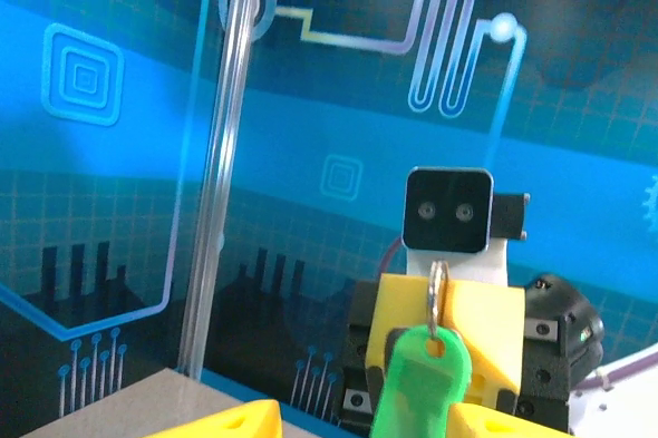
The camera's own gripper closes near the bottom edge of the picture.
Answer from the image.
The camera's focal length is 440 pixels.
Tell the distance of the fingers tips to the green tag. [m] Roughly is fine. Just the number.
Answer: 0.03
